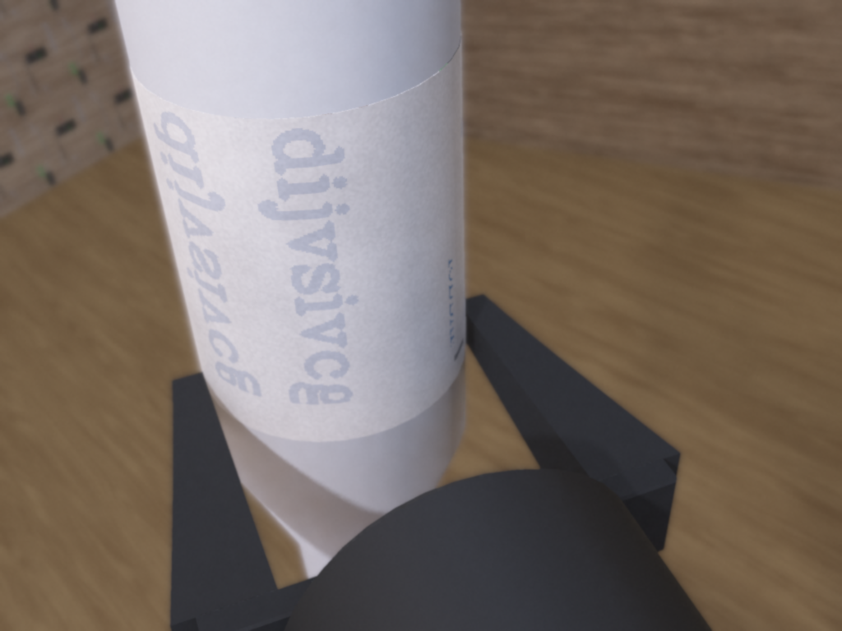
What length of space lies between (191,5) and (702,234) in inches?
84.06

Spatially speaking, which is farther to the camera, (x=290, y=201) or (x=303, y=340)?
(x=303, y=340)

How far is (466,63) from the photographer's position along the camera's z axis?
2.668m

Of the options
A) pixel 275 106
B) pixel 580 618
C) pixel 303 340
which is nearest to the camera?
pixel 580 618

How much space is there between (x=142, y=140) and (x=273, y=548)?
76.25 inches

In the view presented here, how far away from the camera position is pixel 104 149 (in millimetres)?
3188

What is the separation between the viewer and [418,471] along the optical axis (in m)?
0.230

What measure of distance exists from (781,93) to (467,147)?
0.857 m

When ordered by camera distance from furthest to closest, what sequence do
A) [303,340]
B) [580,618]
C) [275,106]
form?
[303,340] > [275,106] > [580,618]

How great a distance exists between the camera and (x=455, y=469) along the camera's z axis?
1.741 meters

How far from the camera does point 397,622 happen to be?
0.148 m

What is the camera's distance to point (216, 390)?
0.220 m

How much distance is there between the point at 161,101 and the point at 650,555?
4.27 inches

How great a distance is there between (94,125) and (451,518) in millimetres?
3206

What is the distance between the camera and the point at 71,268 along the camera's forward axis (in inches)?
103.20

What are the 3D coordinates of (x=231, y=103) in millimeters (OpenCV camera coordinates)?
(-30, -34, 165)

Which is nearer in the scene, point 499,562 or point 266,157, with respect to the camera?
point 499,562

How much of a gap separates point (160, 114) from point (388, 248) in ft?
0.150

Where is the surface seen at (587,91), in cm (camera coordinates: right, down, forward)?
(39.9, -53.7, 248.8)

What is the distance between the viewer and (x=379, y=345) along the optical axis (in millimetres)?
201

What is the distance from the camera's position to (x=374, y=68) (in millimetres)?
165

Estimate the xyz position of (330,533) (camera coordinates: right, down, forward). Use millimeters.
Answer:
(-21, 51, 241)
